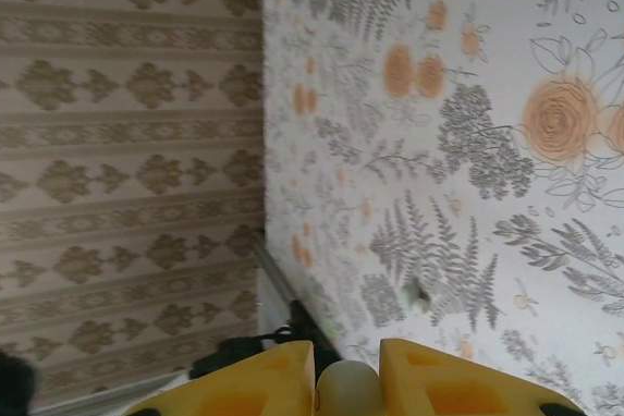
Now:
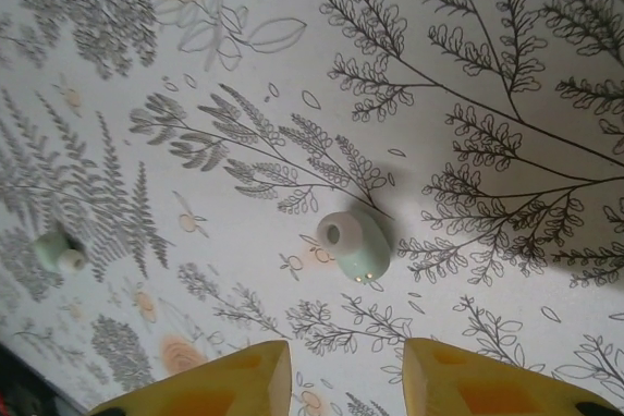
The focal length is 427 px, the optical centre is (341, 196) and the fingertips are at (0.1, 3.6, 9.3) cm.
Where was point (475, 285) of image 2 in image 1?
out of view
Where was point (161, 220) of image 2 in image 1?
[500, 295]
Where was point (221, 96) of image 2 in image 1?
[572, 226]
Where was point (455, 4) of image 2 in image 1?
out of view
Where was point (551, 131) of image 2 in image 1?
out of view
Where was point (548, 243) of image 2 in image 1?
out of view
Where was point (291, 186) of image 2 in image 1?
[617, 296]
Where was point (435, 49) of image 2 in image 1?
out of view
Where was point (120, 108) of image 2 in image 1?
[490, 217]
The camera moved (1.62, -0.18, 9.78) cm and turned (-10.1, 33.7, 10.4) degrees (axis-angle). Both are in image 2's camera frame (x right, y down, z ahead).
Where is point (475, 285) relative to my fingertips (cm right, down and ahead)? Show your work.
Same point in image 1: out of view, so can't triangulate
Depth by eye ≈ 11.8 cm
Right of the camera = (x − centre x) × depth / focal length = (475 − 341) × 11.8 / 427 = 3.7 cm
Down from the camera = (y − centre y) × depth / focal length = (285 − 196) × 11.8 / 427 = 2.5 cm
Offset = (right, down, depth) − fingertips = (3.7, 2.5, 11.8) − (0.1, 3.6, 9.3) = (3.6, -1.1, 2.5) cm
Between the fingers? no
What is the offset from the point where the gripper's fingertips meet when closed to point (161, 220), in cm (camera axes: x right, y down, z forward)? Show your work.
Same point in image 1: (500, 295)
Lens distortion: small
With the camera's turn undone = (500, 295) rotated by (10.1, -33.7, -10.4) degrees = (248, 208)
Parallax in x = 248 − 161 = 87 px
Pixels from centre = 248 − 341 = -93 px
Depth = (focal length × move right − pixels from centre × move ahead) / parallax = (427 × 1.62 − (-93) × 9.78) / 87 = (691.74 − (-909.54)) / 87 = 1601.28 / 87 = 18.4 cm
Right of the camera = (x − centre x) × depth / focal length = (161 − 341) × 18.4 / 427 = -7.8 cm
Down from the camera = (y − centre y) × depth / focal length = (220 − 196) × 18.4 / 427 = 1.0 cm
Offset = (right, down, depth) − fingertips = (-7.8, 1.0, 18.4) − (0.1, 3.6, 9.3) = (-7.9, -2.6, 9.1) cm
Between the fingers? no
